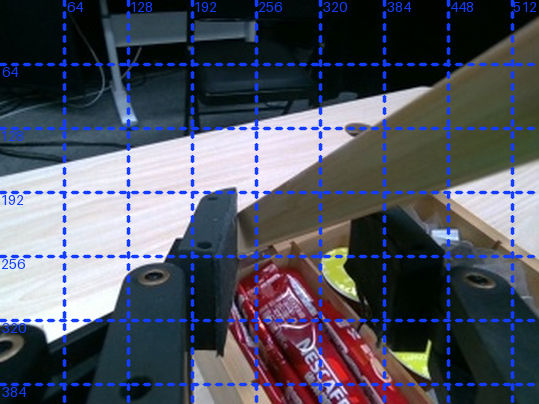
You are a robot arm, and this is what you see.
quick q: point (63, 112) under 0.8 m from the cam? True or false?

false

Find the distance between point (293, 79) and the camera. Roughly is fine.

1.2 m.

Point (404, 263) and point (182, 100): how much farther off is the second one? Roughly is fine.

Around 1.9 m deeper.

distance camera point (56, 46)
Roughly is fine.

1.5 m, roughly.

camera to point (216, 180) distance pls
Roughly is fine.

Estimated at 0.4 m.

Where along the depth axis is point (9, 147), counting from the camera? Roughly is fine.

About 1.5 m.

